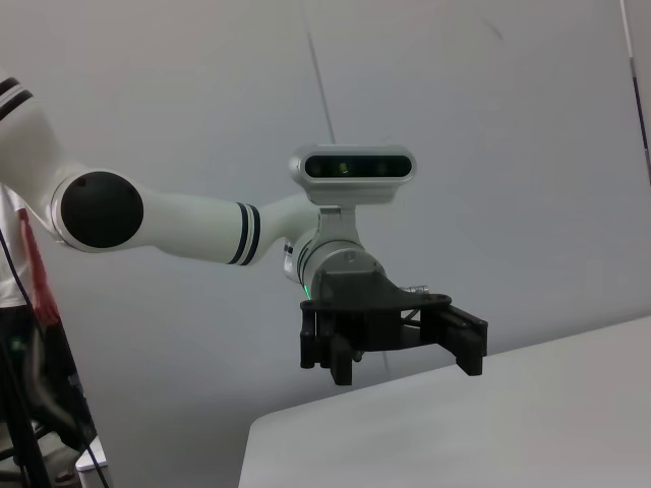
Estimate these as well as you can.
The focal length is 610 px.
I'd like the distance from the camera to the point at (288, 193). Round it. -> 0.82 m
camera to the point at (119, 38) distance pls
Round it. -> 0.78 m
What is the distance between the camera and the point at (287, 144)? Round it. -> 0.81 m
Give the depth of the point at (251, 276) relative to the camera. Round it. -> 0.84 m
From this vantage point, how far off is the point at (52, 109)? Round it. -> 0.79 m
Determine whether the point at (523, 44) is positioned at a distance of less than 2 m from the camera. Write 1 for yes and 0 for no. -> 1
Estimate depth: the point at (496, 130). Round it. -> 0.83 m
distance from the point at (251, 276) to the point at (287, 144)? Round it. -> 0.18 m
